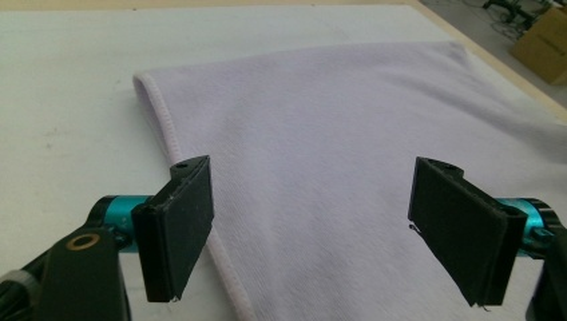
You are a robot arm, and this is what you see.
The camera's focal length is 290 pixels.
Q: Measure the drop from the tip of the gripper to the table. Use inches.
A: ~2.3 in
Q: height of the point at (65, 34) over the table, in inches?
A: ~0.0 in
